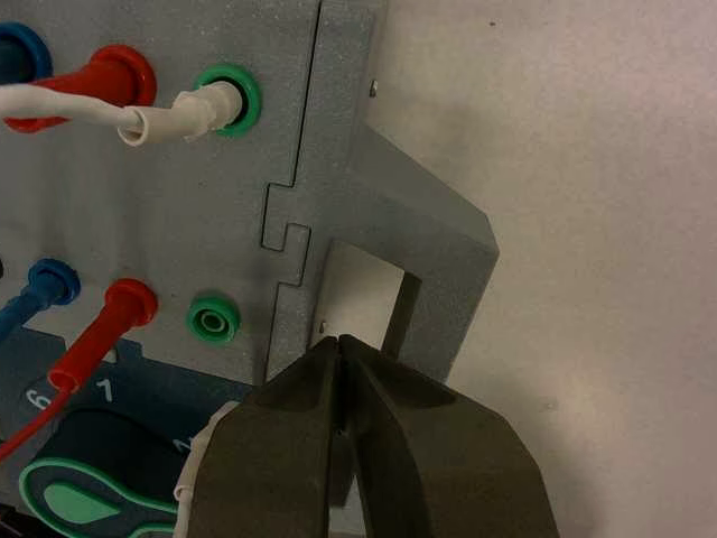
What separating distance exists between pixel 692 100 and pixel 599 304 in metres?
0.086

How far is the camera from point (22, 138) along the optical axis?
0.106 m

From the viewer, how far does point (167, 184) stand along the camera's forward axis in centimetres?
11.0

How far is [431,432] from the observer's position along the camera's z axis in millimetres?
80

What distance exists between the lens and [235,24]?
0.093 meters

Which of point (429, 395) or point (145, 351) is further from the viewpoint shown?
point (145, 351)

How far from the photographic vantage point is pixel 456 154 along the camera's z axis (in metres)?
0.198

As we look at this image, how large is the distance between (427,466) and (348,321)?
0.167 m

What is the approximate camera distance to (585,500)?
0.278 meters

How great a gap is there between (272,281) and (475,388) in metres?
0.161

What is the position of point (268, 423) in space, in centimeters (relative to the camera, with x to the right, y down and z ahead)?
(-1.5, 2.6, 7.9)

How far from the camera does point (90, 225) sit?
0.116 metres

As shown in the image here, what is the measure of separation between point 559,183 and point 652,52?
52 mm

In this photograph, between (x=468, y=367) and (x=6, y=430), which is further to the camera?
(x=468, y=367)

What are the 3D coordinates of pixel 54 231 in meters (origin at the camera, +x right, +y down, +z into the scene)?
(-0.080, -0.010, 0.118)

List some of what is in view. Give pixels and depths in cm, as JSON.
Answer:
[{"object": "white plug", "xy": [192, 116], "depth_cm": 8.2}]

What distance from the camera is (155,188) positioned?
0.110m

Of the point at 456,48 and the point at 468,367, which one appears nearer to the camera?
the point at 456,48
